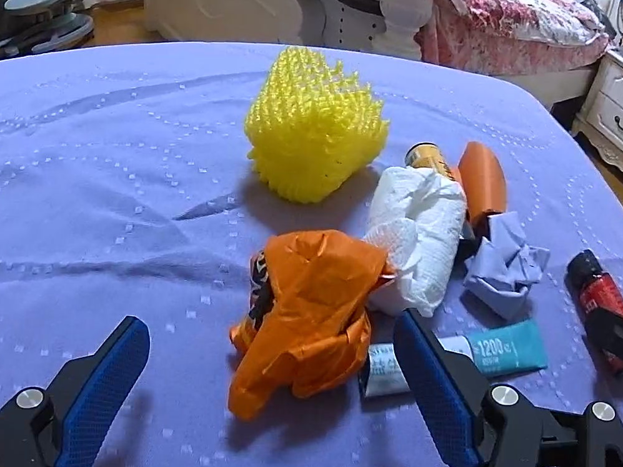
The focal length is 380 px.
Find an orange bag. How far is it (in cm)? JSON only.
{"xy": [304, 334], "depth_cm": 10.9}
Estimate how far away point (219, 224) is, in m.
0.179
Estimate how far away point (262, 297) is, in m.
0.123
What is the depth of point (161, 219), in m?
0.179
